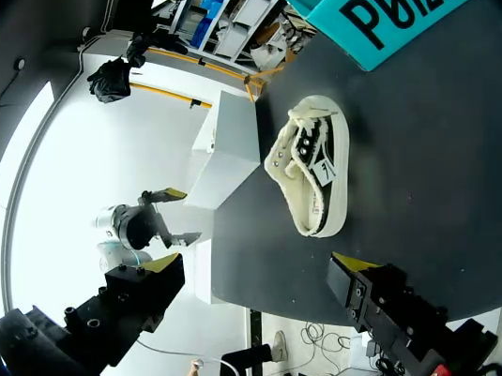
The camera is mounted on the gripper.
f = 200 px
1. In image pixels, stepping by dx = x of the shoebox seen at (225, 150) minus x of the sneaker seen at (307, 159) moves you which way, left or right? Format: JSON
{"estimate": "left"}
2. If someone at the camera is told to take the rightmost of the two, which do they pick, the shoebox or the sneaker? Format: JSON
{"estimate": "the sneaker"}
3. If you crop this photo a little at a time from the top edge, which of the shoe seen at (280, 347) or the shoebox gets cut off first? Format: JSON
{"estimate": "the shoebox"}
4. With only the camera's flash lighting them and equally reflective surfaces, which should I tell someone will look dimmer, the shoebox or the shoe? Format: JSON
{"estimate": "the shoe"}
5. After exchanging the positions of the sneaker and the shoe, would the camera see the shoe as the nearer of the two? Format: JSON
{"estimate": "yes"}
